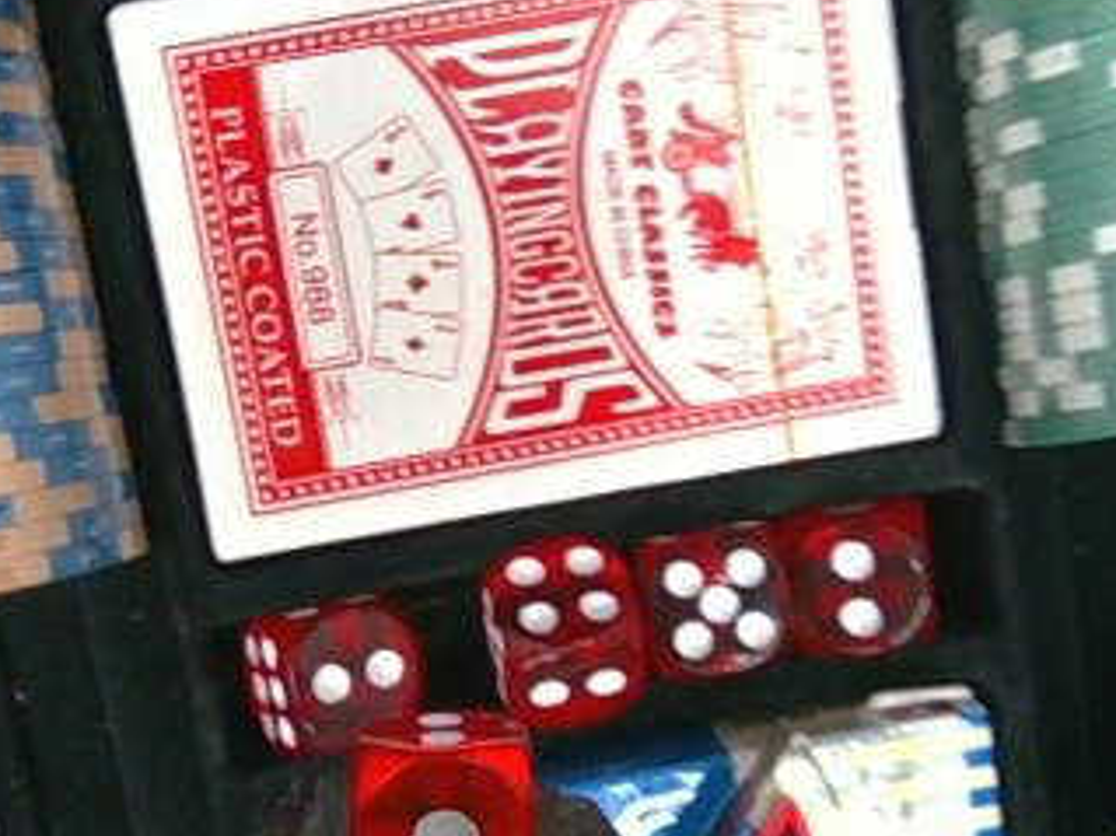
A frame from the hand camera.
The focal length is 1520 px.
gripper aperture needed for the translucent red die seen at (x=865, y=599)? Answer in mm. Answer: 17 millimetres
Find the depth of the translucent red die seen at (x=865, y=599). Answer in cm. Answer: 18.6 centimetres
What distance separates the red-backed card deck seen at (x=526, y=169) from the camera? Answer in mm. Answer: 177 millimetres
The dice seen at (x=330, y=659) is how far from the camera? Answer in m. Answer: 0.185 metres
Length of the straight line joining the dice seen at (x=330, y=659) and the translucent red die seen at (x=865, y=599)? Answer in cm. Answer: 6.6 centimetres
